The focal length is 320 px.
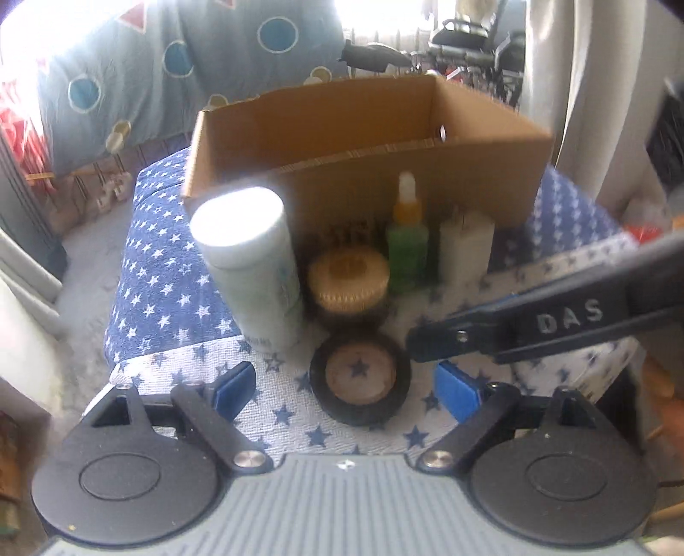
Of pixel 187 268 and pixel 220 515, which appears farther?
pixel 187 268

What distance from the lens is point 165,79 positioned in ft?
3.995

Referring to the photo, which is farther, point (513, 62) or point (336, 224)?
point (513, 62)

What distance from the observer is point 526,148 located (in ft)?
0.760

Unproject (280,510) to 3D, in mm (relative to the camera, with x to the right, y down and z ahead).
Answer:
(-12, 41, 48)

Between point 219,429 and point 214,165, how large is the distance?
328mm

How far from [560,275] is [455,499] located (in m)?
0.299

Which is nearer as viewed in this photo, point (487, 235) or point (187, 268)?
point (487, 235)

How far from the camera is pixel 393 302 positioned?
0.864ft

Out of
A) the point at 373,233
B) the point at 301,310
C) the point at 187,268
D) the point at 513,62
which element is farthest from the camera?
the point at 513,62

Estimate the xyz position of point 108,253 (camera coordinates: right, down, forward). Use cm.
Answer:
(-103.6, -16.4, 111.2)

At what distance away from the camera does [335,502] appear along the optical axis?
51 mm

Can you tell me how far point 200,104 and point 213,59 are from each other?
0.898 feet

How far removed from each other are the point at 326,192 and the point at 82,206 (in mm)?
1994

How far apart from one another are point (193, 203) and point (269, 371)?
0.130 metres

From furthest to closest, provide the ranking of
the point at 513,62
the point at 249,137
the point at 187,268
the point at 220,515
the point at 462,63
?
1. the point at 462,63
2. the point at 513,62
3. the point at 249,137
4. the point at 187,268
5. the point at 220,515

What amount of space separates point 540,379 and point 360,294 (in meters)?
0.155

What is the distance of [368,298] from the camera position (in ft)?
0.701

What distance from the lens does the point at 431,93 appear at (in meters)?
0.385

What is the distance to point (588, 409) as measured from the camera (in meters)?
0.070

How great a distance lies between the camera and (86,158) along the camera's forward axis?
128.0 cm

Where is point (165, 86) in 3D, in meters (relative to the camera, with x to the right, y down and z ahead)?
(-0.966, -1.099, 1.248)

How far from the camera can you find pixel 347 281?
220 millimetres
